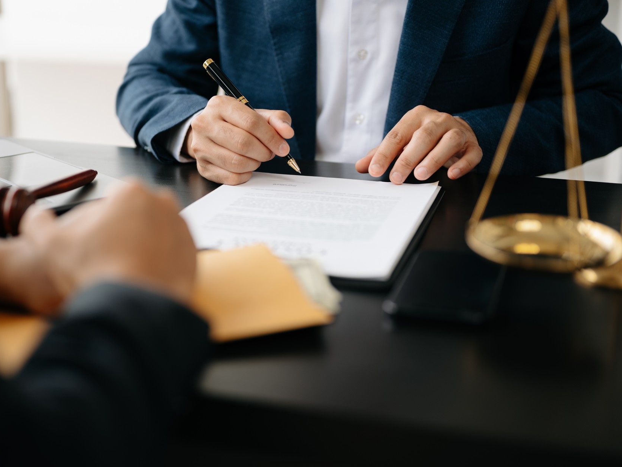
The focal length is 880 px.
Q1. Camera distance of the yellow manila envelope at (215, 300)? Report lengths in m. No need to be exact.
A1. 0.60

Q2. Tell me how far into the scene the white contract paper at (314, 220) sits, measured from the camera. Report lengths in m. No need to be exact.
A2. 0.78

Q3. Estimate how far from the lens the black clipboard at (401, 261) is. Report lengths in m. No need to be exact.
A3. 0.69

